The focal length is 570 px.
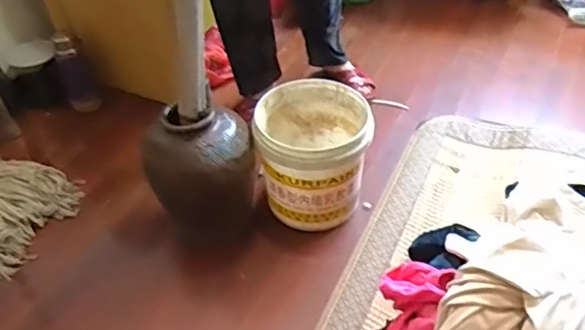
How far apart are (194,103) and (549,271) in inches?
31.16

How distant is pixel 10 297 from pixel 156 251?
0.302m

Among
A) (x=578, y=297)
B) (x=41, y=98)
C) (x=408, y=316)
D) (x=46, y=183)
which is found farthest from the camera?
(x=41, y=98)

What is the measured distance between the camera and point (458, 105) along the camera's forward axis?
1.607 m

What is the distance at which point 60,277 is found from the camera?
49.25 inches

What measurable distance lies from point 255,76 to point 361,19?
60.7cm

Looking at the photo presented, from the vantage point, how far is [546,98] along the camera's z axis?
1.597 meters

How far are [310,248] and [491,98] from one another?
0.729m

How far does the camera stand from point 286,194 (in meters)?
1.244

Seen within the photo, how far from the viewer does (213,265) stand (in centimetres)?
129.1

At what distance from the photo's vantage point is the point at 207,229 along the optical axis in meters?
1.320

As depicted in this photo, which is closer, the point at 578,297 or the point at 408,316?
the point at 578,297

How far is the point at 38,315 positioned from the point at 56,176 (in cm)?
38.7

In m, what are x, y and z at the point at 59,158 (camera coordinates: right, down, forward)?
(-0.659, -0.019, 1.634)

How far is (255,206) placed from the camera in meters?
1.337

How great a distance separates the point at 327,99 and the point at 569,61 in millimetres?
877

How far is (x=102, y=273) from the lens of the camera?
125.9 centimetres

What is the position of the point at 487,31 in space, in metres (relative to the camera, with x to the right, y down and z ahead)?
(0.658, -0.451, 1.880)

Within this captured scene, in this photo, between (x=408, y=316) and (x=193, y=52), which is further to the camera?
(x=193, y=52)

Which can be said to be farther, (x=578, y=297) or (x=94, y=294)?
(x=94, y=294)

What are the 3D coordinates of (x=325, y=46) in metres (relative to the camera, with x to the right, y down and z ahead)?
(0.095, -0.337, 1.594)

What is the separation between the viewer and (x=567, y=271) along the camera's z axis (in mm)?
528

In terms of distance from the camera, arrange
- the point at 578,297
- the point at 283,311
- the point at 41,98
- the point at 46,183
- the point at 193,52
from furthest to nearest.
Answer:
the point at 41,98, the point at 46,183, the point at 283,311, the point at 193,52, the point at 578,297
